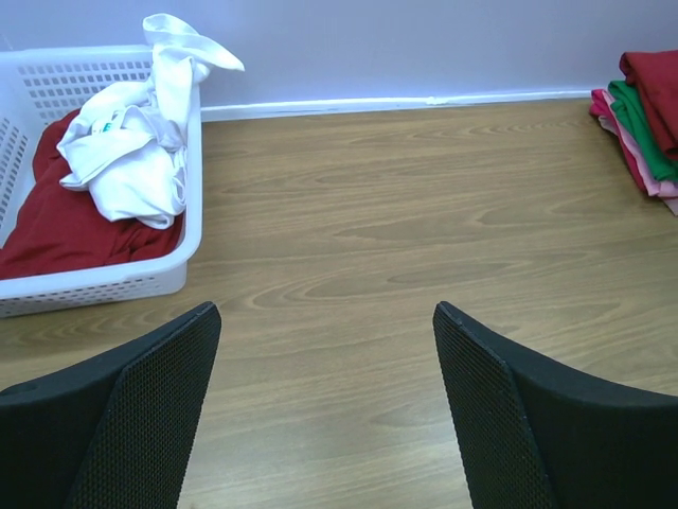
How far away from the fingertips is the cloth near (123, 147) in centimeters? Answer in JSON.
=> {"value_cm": 39.3}
